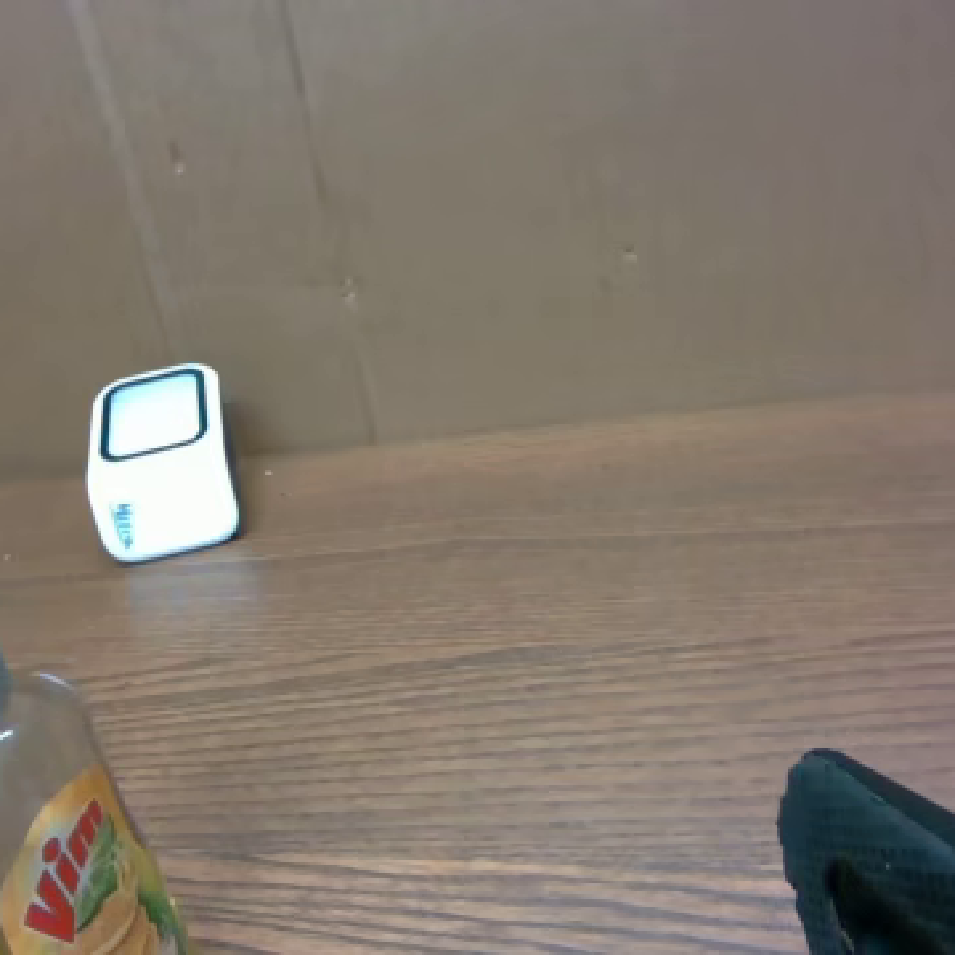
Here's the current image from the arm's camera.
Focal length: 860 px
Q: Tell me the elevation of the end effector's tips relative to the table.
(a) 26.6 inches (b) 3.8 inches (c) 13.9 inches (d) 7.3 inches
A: d
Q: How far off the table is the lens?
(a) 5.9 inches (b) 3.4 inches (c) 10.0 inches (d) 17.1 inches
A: c
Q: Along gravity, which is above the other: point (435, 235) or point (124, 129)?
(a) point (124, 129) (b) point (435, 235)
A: a
